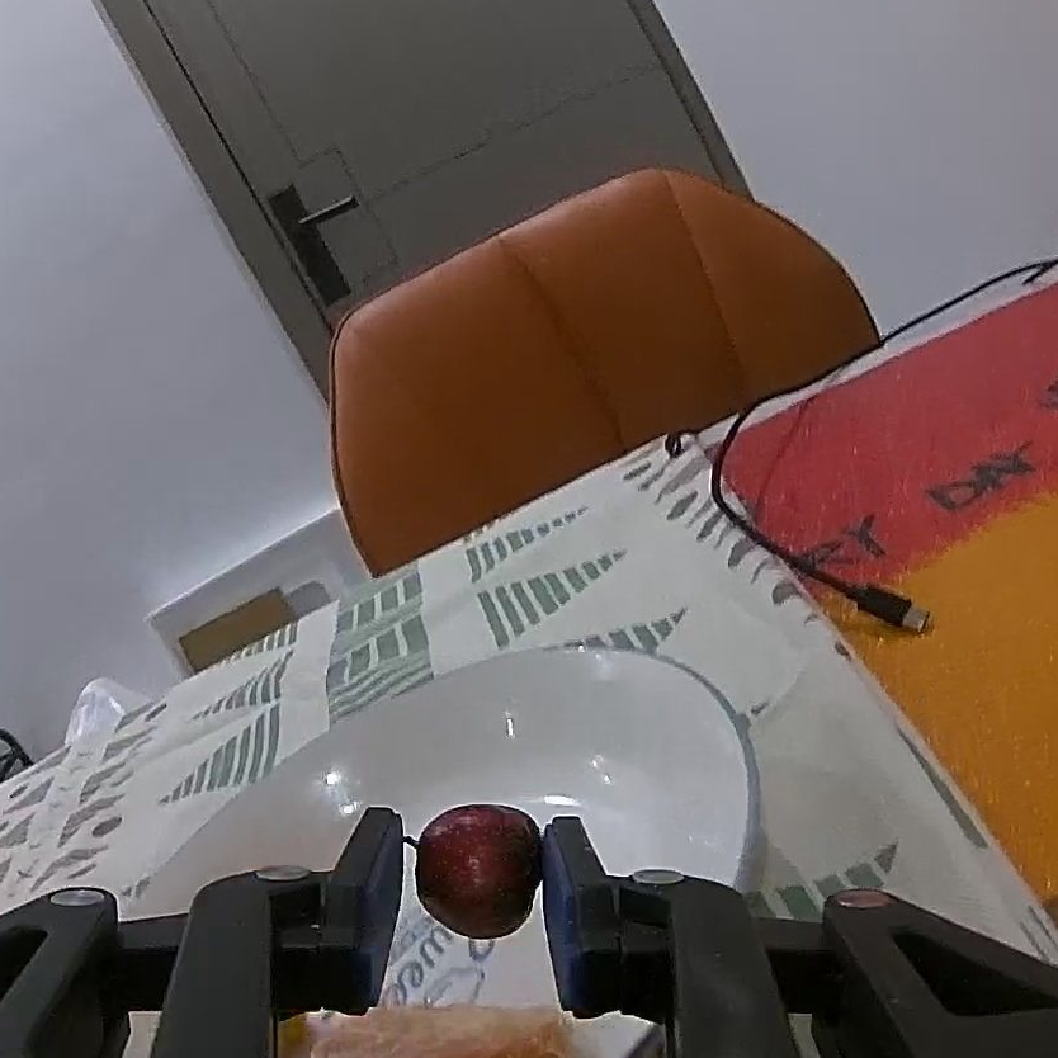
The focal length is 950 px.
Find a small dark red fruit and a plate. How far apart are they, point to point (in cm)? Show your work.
Small dark red fruit: pixel (478, 867), depth ~ 12.4 cm
Plate: pixel (653, 770), depth ~ 24.2 cm
Offset in the image plane ~ 4.6 cm
Depth offset = 24.2 - 12.4 = 11.8 cm
Total distance = sqrt(offset in the image plane**2 + depth offset**2) = sqrt(4.6**2 + 11.8**2) = 12.7 cm
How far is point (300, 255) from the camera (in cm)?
159.9
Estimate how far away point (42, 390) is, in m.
1.654
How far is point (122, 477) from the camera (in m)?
1.727
